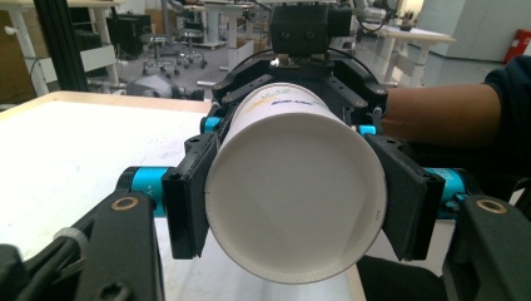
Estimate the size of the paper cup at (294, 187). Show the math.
Real span ≈ 5.3 cm
Edges: (218, 153), (380, 227)
Span in pixels = √((380 - 218)² + (227 - 153)²) = 178 px
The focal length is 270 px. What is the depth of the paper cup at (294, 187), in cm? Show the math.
Depth = focal length × real span / span in pixels = 270 × 5.3 / 178 = 8.0 cm
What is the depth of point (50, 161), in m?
0.340
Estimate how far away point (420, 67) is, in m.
2.554
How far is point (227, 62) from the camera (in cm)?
389.0
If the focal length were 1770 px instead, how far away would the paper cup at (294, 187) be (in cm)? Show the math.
Depth = focal length × real span / span in pixels = 1770 × 5.3 / 178 = 52.7 cm
